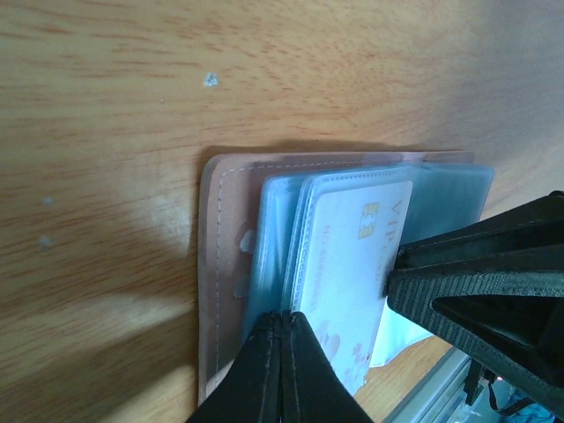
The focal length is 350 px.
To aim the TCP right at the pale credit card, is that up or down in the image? up
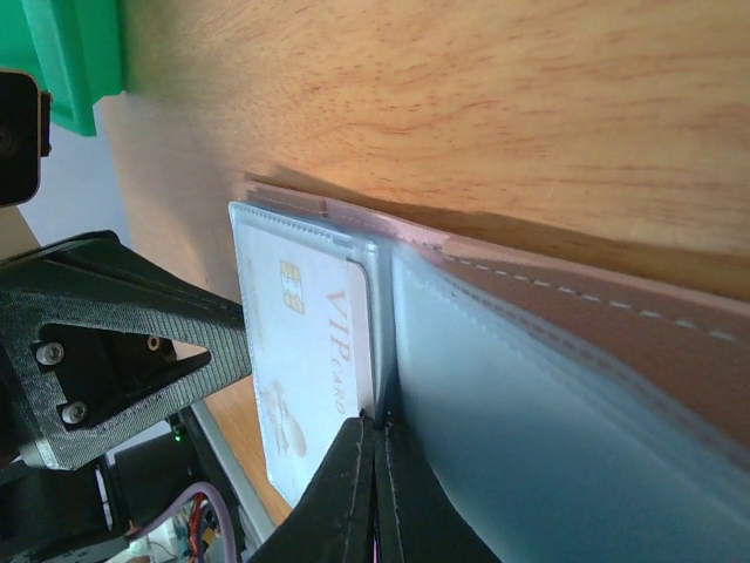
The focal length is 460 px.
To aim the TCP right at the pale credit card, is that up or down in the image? up
